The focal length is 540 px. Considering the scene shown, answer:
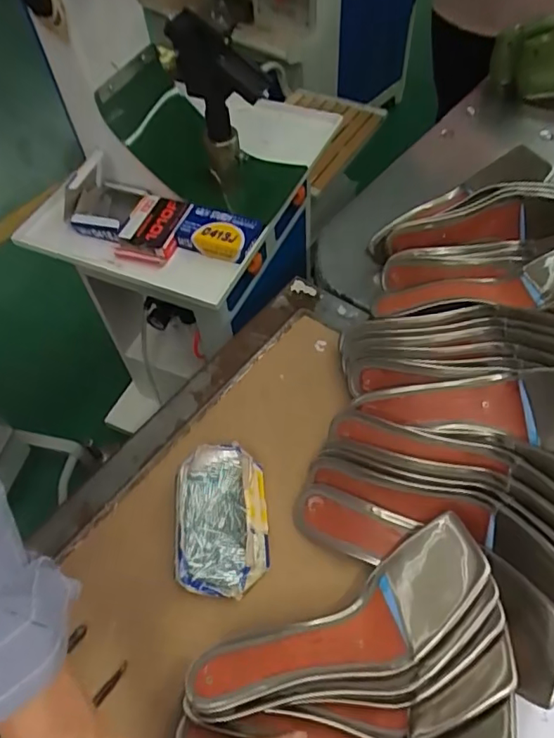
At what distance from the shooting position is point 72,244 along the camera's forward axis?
0.86m

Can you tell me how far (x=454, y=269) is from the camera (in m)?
0.58

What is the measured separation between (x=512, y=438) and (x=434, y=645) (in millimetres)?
185

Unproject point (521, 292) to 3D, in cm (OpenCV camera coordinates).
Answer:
(24.3, -7.6, 53.8)

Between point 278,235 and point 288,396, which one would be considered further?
point 278,235

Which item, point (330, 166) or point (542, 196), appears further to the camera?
point (330, 166)

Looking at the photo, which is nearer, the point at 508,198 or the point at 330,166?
the point at 508,198

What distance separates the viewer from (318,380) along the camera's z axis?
0.59 metres

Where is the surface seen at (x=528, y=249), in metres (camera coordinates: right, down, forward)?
(0.258, -0.123, 0.556)

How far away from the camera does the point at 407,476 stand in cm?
46.1

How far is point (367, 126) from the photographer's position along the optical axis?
1051 millimetres

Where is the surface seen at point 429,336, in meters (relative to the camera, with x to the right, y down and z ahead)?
(0.148, -0.032, 0.526)

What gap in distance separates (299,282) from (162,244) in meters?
0.28

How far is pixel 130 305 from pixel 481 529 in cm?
84.2

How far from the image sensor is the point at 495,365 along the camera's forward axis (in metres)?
0.50

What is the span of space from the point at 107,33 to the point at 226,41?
16.3 centimetres

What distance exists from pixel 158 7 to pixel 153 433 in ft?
1.96

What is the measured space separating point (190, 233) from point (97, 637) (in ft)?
1.82

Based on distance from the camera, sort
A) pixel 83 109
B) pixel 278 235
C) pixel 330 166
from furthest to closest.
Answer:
pixel 330 166 > pixel 278 235 > pixel 83 109

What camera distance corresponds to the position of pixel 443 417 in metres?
0.49

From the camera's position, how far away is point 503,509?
1.382 feet

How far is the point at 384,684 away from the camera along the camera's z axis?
38.0cm

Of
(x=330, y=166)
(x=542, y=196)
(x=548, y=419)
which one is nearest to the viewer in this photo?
(x=548, y=419)
